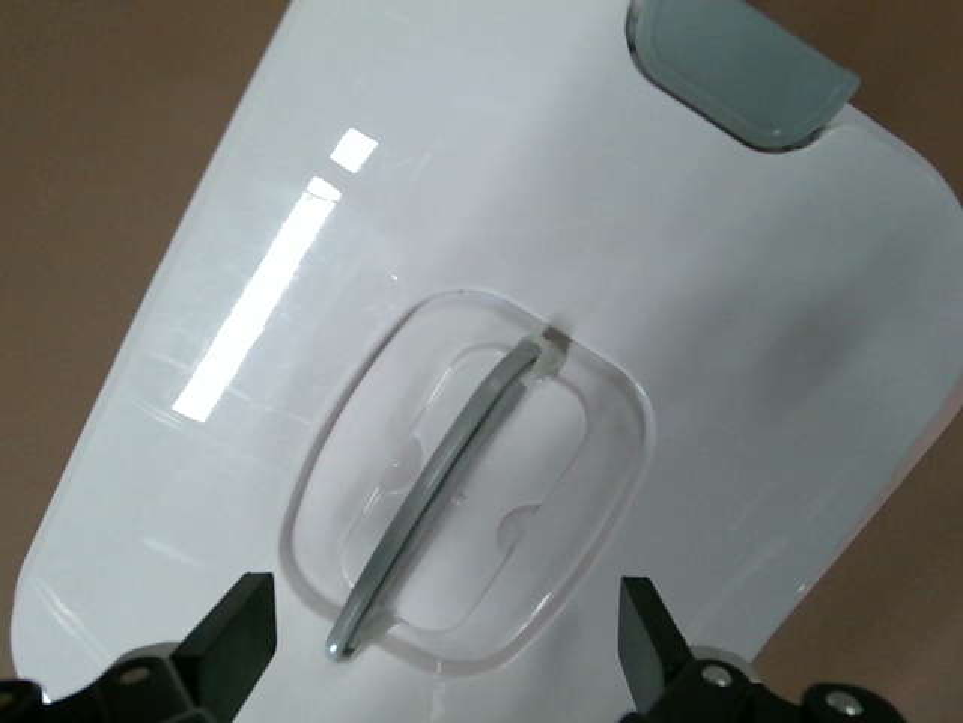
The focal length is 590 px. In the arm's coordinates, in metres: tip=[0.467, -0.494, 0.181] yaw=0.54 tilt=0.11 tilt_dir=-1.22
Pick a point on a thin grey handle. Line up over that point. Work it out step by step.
Thin grey handle: pixel (363, 621)
Going straight down, the gripper lands at: (457, 532)
Gap right in the image ≈ -0.034 m
Gap up in the image ≈ -0.032 m
Image right, in the arm's axes = (cos(yaw), sin(yaw)) = (cos(0.54), sin(0.54)) = (0.858, 0.514)
Image up, in the arm's axes = (-sin(yaw), cos(yaw)) = (-0.514, 0.858)
Move = gap right × image right + gap up × image up = -0.034 × (0.858, 0.514) + (-0.032) × (-0.514, 0.858) = (-0.013, -0.045) m
New position = tip + move = (0.467, -0.494) + (-0.013, -0.045) = (0.454, -0.539) m
Distance to move = √((-0.013)² + (-0.045)²) = 0.047 m
Lined up before the move (within 0.02 m)? 0.047 ≥ 0.02, so no
